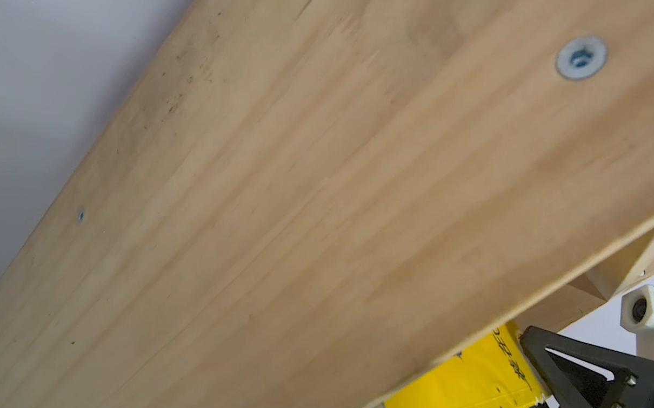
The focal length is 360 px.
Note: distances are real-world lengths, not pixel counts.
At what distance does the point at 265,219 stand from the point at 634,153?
10.6cm

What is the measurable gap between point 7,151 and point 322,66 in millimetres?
236

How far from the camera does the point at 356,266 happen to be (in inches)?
4.17

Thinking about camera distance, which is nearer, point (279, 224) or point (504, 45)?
point (504, 45)

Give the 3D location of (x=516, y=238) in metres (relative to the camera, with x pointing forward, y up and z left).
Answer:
(0.082, -0.008, -0.045)

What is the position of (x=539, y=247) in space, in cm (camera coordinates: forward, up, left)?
(7.9, -0.9, -4.9)

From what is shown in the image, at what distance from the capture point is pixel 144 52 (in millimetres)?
243

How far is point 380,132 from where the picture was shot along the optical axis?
4.34 inches

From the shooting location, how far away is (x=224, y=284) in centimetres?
13.7

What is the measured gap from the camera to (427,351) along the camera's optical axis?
3.50 inches

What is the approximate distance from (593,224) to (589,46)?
0.126 ft

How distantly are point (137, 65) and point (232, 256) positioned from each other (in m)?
0.170

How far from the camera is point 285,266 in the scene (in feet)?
0.400

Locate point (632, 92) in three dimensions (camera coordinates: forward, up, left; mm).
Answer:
(74, 22, -66)

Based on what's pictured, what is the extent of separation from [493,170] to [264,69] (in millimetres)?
96

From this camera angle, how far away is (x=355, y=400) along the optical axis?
98mm

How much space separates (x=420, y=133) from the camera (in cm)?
10.2

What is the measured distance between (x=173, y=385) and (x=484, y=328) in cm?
12.0

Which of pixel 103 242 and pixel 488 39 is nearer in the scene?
pixel 488 39

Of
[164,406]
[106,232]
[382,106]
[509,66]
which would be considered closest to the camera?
[509,66]

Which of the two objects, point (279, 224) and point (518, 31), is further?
point (279, 224)

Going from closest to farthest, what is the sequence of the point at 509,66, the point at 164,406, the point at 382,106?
the point at 509,66, the point at 382,106, the point at 164,406

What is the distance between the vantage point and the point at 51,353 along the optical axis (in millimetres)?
202
